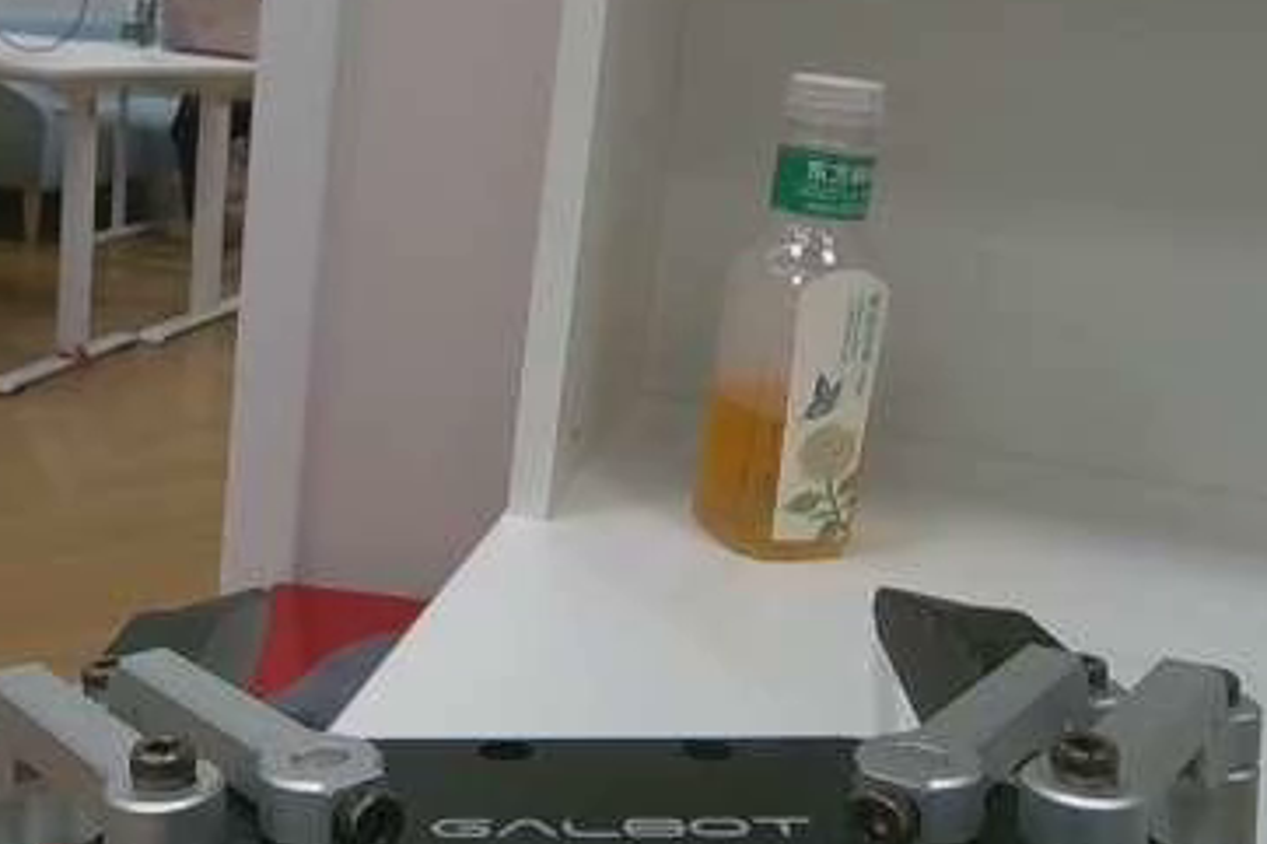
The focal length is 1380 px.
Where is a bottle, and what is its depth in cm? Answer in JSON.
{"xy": [806, 302], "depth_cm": 55.8}
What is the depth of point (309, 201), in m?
0.87
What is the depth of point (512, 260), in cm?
85.4
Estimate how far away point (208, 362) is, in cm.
351.5
